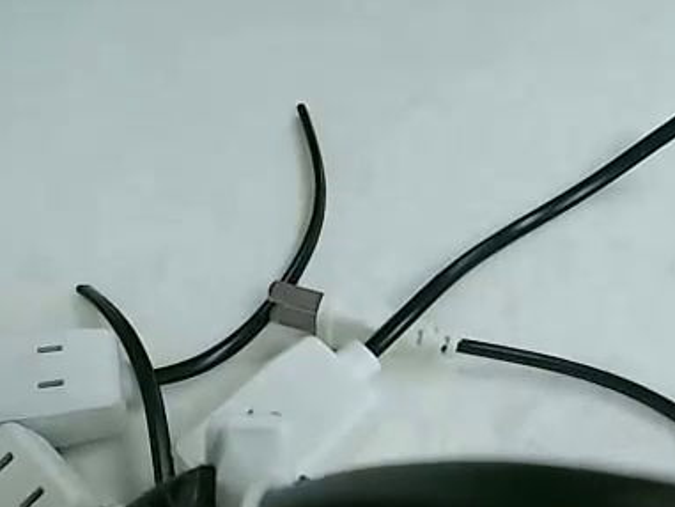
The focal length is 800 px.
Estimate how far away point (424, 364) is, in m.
0.228
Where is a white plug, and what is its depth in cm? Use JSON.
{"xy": [52, 382], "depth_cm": 21.6}
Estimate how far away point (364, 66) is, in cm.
28.6
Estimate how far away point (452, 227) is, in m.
0.248
